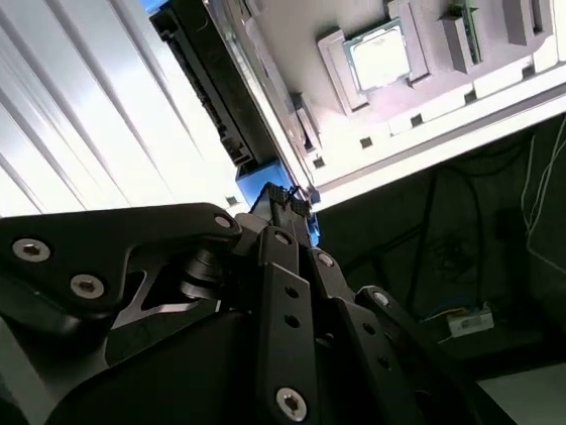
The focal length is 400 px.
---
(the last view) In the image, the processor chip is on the right.
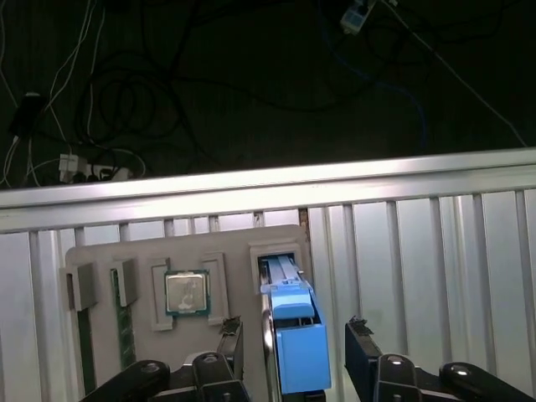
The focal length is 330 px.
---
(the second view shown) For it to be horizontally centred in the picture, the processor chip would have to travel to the right.
